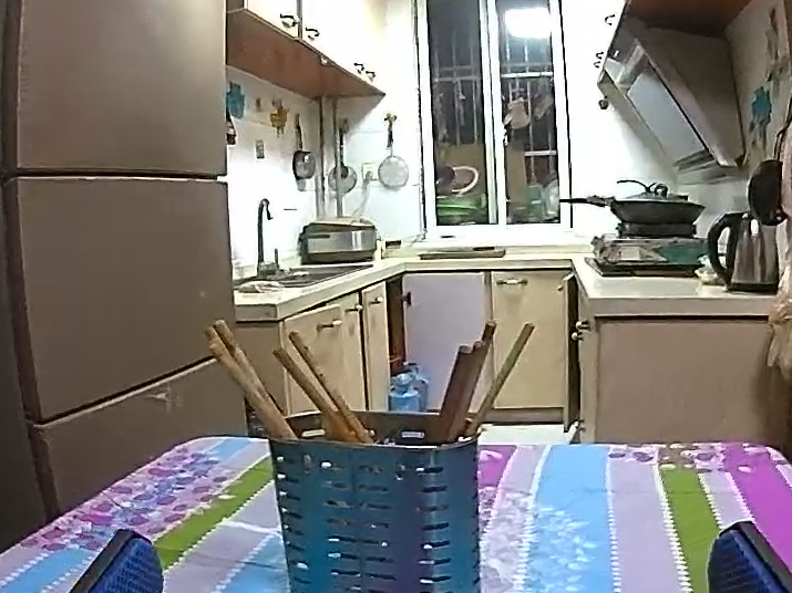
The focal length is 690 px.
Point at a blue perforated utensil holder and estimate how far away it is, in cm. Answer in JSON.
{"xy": [377, 523], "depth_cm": 44.2}
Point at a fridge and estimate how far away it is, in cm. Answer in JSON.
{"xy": [44, 9], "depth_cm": 77.8}
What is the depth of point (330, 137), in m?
3.477
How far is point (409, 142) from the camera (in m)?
3.466
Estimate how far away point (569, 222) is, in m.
3.486
